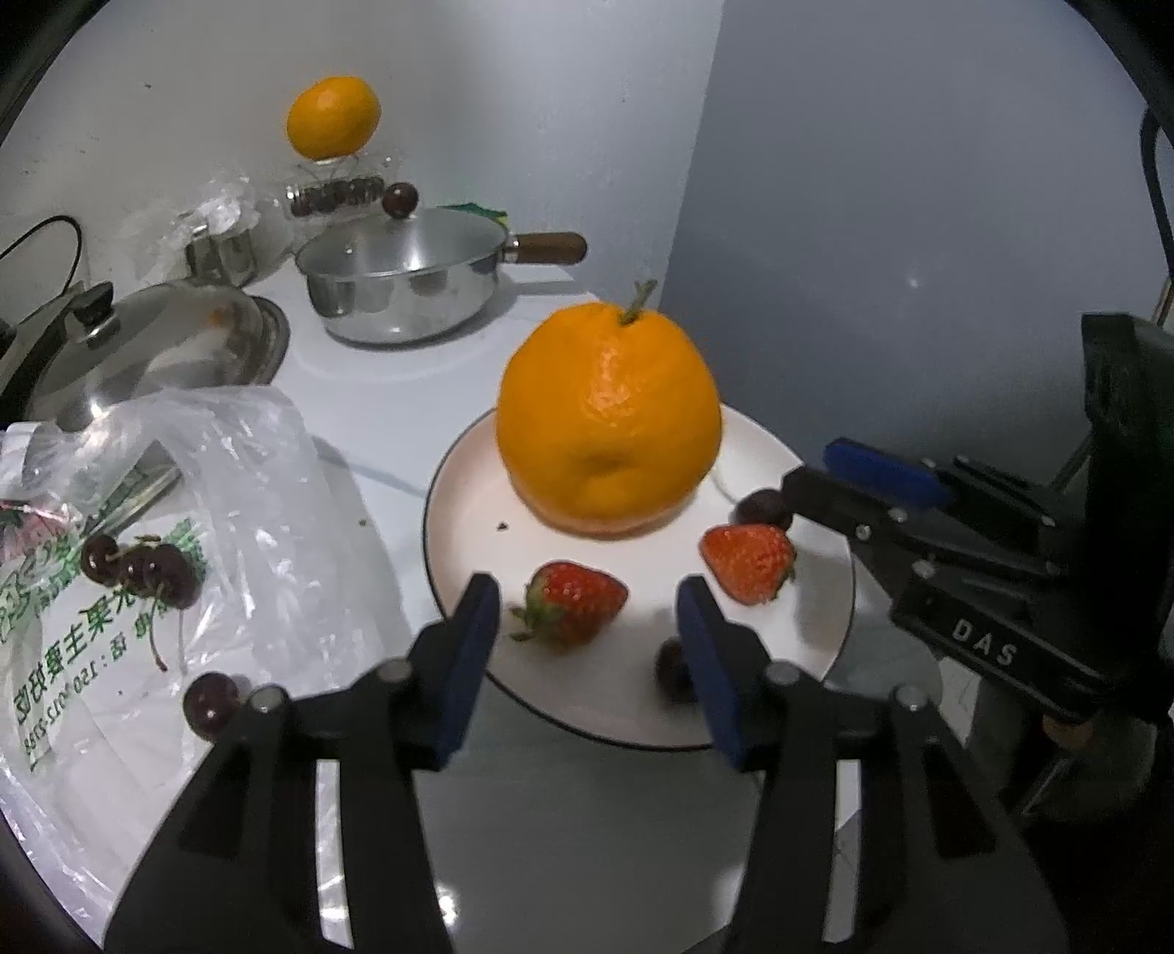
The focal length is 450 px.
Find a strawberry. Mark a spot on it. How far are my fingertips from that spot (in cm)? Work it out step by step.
Where the fingertips would meet: pixel (583, 592), depth ≈ 13.1 cm
Strawberry: pixel (577, 599), depth ≈ 14.6 cm
Forward = object depth - fingertip depth = 14.6 - 13.1 = 1.5 cm
Right of the fingertips ≈ -0.2 cm
Down from the fingertips ≈ 0.7 cm
Total distance = √(forward² + right² + down²) = √(1.5² + (-0.2)² + 0.7²) = 1.7 cm
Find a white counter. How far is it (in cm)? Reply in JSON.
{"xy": [529, 793], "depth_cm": 12.9}
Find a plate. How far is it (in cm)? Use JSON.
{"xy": [470, 514], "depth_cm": 19.2}
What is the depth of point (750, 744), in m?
0.061
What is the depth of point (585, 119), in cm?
50.0
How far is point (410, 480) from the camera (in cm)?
22.0
